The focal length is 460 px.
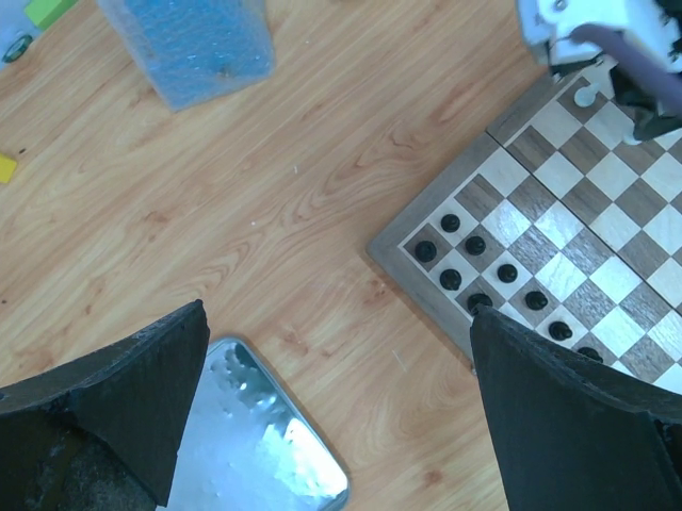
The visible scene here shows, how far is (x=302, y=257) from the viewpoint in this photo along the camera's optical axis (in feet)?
1.41

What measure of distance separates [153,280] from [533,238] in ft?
1.14

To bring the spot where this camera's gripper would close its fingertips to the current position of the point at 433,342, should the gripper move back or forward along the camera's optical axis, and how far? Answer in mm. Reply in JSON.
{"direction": "forward", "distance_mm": 258}

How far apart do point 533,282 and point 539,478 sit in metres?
0.30

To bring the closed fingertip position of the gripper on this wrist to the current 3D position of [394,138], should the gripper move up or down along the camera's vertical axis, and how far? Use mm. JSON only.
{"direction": "up", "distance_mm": 126}

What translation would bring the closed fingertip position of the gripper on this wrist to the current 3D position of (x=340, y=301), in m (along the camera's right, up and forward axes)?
(0.000, -0.023, 0.271)

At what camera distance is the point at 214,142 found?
0.45 m

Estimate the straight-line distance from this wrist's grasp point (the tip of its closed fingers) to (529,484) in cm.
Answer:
7.2

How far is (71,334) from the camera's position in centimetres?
45.3

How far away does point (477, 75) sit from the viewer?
420mm

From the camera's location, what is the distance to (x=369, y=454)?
40.7cm

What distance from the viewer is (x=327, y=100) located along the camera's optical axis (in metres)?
0.44

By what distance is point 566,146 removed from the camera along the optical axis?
38.0 centimetres

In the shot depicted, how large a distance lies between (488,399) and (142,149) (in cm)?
43.3

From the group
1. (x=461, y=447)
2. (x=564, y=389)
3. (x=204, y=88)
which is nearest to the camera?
(x=564, y=389)

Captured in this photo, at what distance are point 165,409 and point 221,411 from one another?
334mm

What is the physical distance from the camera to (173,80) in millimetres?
407

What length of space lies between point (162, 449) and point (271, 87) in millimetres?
396

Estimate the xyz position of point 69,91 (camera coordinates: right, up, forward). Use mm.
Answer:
(-280, 170, 474)

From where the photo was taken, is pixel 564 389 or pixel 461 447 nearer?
pixel 564 389

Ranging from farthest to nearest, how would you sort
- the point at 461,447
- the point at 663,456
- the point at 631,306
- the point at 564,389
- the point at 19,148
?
1. the point at 19,148
2. the point at 461,447
3. the point at 631,306
4. the point at 564,389
5. the point at 663,456

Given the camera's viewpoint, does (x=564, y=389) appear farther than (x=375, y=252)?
No

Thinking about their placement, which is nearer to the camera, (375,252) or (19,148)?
(375,252)

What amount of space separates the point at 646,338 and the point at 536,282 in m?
0.09

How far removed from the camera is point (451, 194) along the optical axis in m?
0.39

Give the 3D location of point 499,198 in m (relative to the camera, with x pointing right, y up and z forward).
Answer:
(0.132, 0.048, 0.384)

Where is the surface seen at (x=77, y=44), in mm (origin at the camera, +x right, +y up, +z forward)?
(-274, 220, 478)
